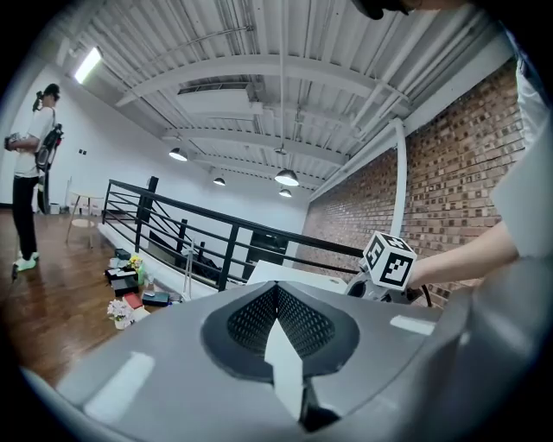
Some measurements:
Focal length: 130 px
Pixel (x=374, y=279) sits 0.17 m from the camera.
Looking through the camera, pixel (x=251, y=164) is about 4.70 m away.
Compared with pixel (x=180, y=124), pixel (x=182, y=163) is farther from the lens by 1.50 m.
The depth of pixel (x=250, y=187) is 5.47 m.
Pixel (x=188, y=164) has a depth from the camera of 4.61 m.
